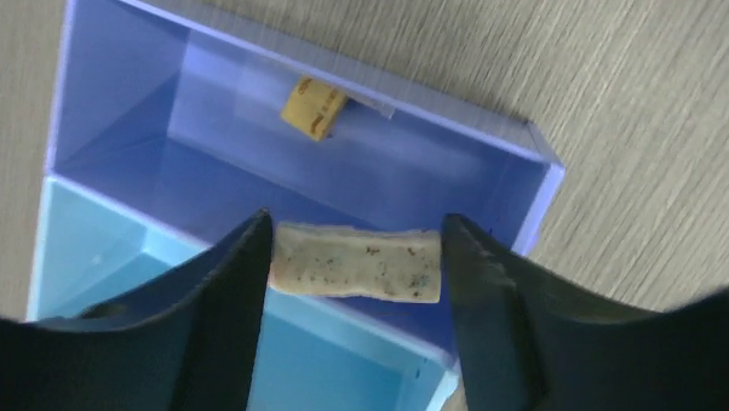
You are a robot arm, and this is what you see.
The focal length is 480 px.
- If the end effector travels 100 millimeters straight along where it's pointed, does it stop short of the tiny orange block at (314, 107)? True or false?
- False
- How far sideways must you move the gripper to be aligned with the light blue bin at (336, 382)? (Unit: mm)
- About 15 millimeters to the left, I think.
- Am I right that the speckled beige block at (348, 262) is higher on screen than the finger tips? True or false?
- False.
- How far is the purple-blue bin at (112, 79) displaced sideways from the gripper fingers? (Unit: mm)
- Looks like 97 millimeters to the left.
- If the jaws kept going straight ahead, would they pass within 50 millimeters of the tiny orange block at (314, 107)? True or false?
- True
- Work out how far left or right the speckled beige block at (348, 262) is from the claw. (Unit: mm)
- Estimate: 4 millimeters to the left.
